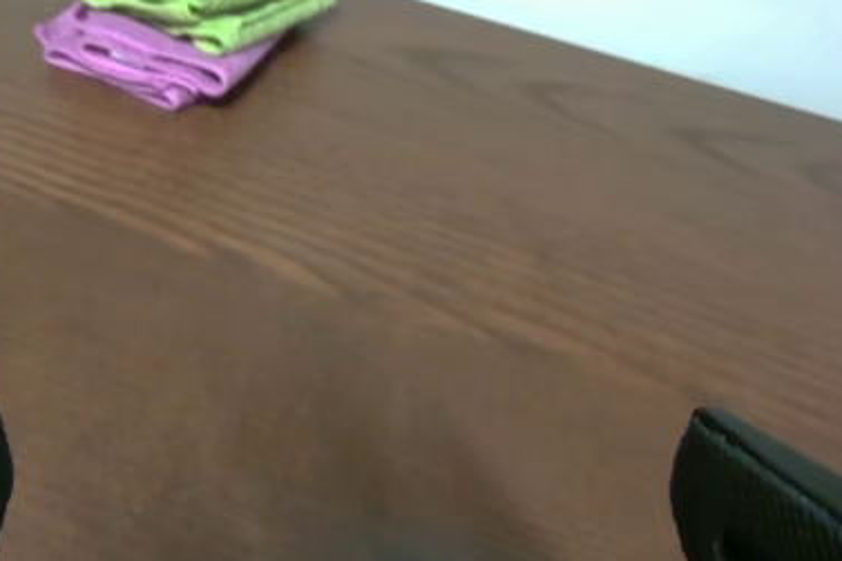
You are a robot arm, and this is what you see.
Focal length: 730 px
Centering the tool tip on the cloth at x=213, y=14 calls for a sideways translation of 72 millimeters to the left.
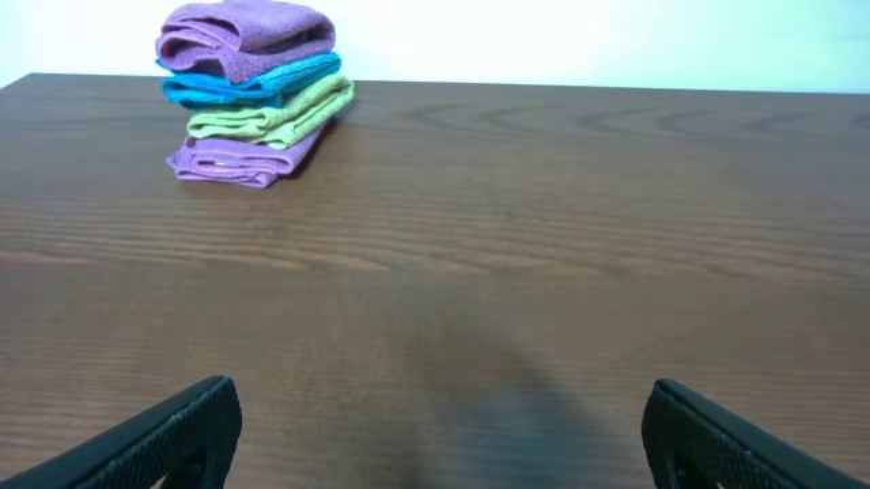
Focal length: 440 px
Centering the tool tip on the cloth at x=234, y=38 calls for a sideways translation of 169 millimeters to the left.
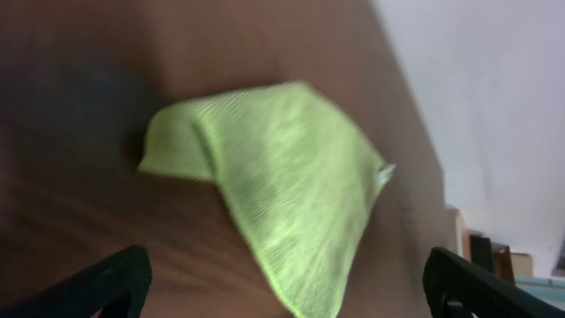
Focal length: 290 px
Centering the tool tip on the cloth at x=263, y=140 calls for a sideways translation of 13 millimeters to the left.
